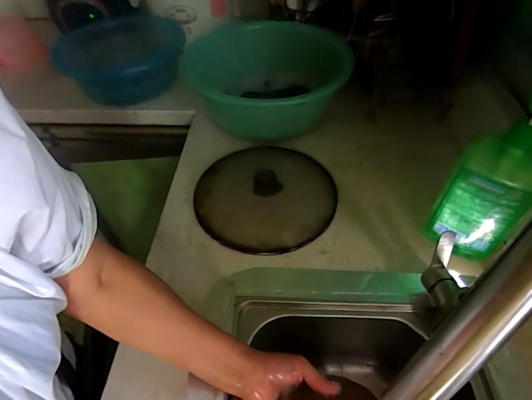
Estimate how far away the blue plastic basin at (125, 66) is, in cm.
86.0
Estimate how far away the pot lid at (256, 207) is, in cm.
60.3
